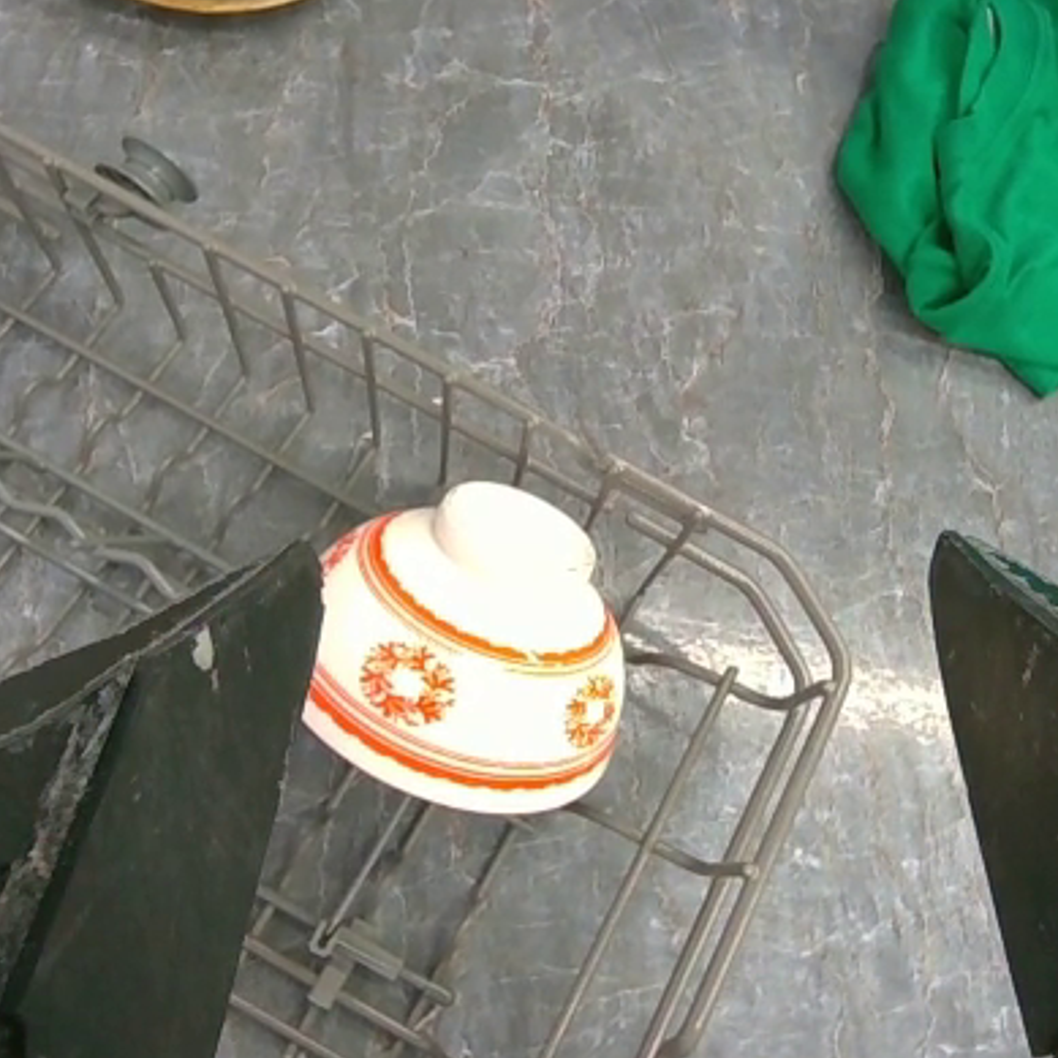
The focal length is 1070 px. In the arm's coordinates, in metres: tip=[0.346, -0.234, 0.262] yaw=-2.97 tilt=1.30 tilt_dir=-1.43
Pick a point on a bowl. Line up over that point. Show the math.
Bowl: pixel (471, 667)
Where the gripper would land: (565, 740)
Offset right in the image: about -0.026 m
Offset up in the image: about 0.016 m
Image right, in the arm's axes = (cos(yaw), sin(yaw)) = (cos(-2.97), sin(-2.97)) = (-0.985, -0.171)
Image up, in the arm's axes = (-sin(yaw), cos(yaw)) = (0.171, -0.985)
Move = offset right * image right + offset up * image up = -0.026 * (-0.985, -0.171) + 0.016 * (0.171, -0.985) = (0.028, -0.011) m
New position = tip + move = (0.346, -0.234) + (0.028, -0.011) = (0.374, -0.245) m
Length of the move = sqrt(0.028^2 + (-0.011)^2) = 0.030 m
Lined up to begin with (within 0.02 m)? 0.030 >= 0.02, so no
